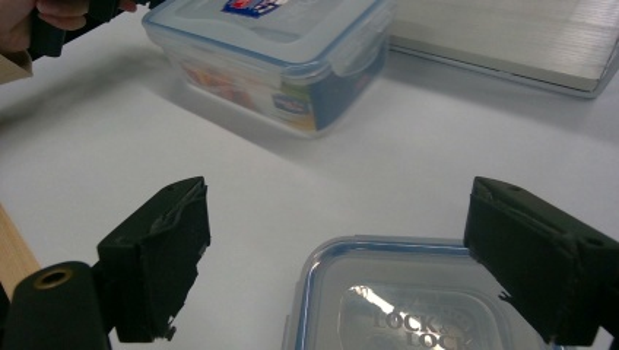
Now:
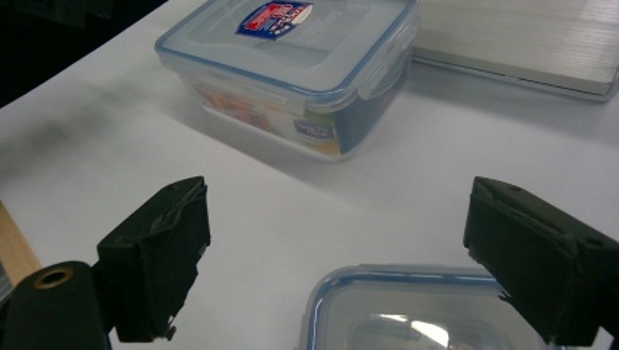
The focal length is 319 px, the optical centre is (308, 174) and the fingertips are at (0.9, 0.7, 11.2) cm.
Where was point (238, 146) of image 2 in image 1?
[218, 123]
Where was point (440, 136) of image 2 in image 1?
[419, 120]
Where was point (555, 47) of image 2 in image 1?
[545, 45]
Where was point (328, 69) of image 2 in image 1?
[305, 44]
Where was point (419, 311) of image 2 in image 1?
[414, 279]
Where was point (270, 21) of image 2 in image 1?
[255, 1]
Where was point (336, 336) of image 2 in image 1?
[331, 302]
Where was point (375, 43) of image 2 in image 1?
[351, 24]
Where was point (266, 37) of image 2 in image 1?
[250, 15]
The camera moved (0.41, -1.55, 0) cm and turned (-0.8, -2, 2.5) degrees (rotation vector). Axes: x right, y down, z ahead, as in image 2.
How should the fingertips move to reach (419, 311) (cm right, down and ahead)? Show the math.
Match in image 1: (414, 279)
Lens distortion: small
Corrected for the turn = (414, 279) rotated by (0.8, 2, -2.5) degrees = (430, 270)
Shift in y = 270 - 311 = -41 px
Pixels from centre = 270 - 174 = 96 px
Depth = (focal length × move down - pixels from centre × move ahead) / shift = (319 × (-1.55) - 96 × 0) / (-41) = (-494.45 - 0) / (-41) = -494.45 / (-41) = 12.1 cm
Right of the camera = (x - centre x) × depth / focal length = (419 - 308) × 12.1 / 319 = 4.2 cm
Down from the camera = (y - centre y) × depth / focal length = (311 - 174) × 12.1 / 319 = 5.2 cm
From the fingertips = (right, down, depth) - fingertips = (4.2, 5.2, 12.1) - (0.9, 0.7, 11.2) = (3.3, 4.5, 0.9) cm
Would closing now pinch that exact spot? no
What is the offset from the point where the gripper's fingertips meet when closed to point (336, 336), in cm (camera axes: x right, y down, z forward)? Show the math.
Match in image 1: (331, 302)
Lens distortion: small
Corrected for the turn = (331, 302) rotated by (0.8, 2, -2.5) degrees = (348, 296)
Shift in y = 296 - 336 = -40 px
Pixels from centre = 296 - 174 = 122 px
Depth = (focal length × move down - pixels from centre × move ahead) / shift = (319 × (-1.55) - 122 × 0) / (-40) = (-494.45 - 0) / (-40) = -494.45 / (-40) = 12.4 cm
Right of the camera = (x - centre x) × depth / focal length = (336 - 308) × 12.4 / 319 = 1.1 cm
Down from the camera = (y - centre y) × depth / focal length = (336 - 174) × 12.4 / 319 = 6.3 cm
From the fingertips = (right, down, depth) - fingertips = (1.1, 6.3, 12.4) - (0.9, 0.7, 11.2) = (0.2, 5.6, 1.2) cm
Would closing now pinch that exact spot? no
